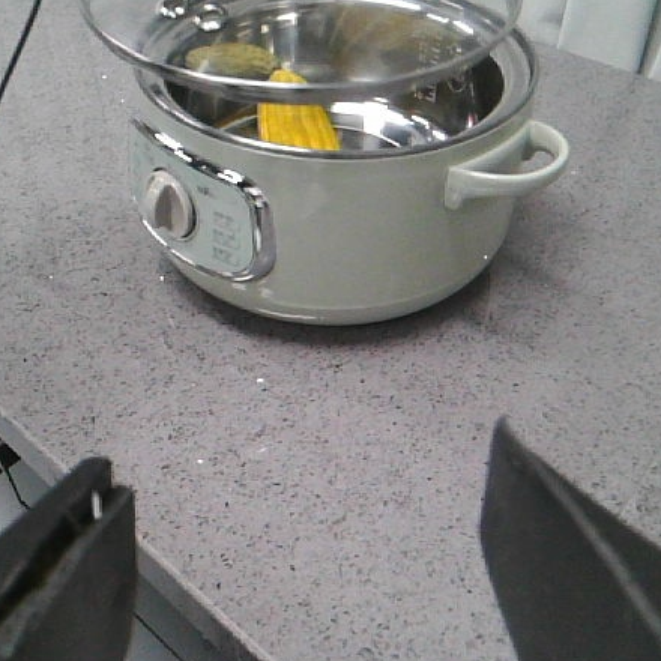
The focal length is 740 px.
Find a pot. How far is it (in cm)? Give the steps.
Position in the image: (365, 230)
Edge pixels: (134, 159), (557, 133)
Size in pixels = √((557 − 134)² + (159 − 133)²) = 424 px
True size ≈ 23.4 cm
Distance = focal length × true size / size in pixels = 740 × 23.4 / 424 = 40.8 cm
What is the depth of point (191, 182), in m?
0.392
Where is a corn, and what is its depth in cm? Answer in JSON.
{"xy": [296, 125], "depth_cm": 45.6}
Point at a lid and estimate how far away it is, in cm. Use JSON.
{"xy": [365, 27], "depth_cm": 52.2}
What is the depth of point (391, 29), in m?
0.517
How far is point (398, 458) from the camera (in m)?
0.391
